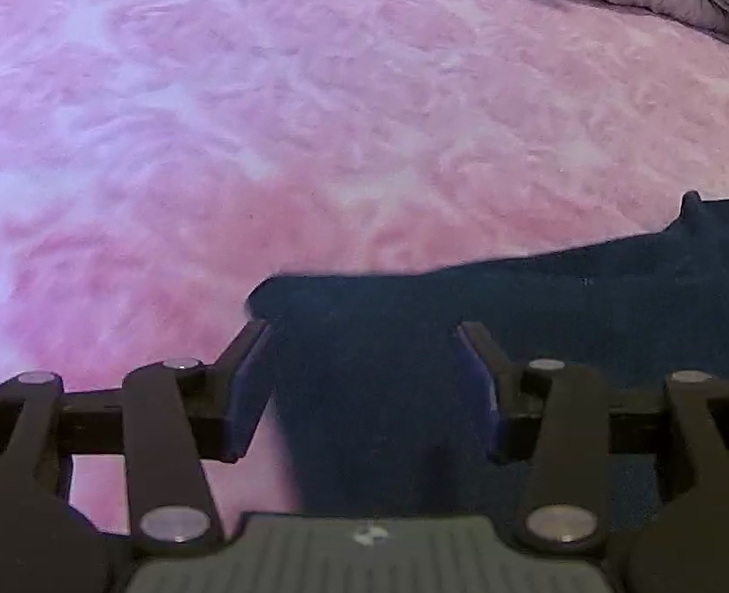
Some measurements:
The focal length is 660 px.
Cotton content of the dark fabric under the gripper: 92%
Question: Work out how far point (x=502, y=141) is from the camera's viewpoint. Report lengths in cm. Digits only.
Answer: 44.5

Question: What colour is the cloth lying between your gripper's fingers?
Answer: It is a dark navy blue.

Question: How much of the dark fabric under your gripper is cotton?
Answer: 92%

Question: Report the depth value at the pink bedspread near (x=34, y=145). Report lengths in cm. Digits only.
Answer: 29.9

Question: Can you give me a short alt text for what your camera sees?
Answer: A robot gripper with its fingers apart reaches over a dark piece of fabric lying on a soft, pink patterned surface.

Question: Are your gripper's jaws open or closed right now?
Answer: Open

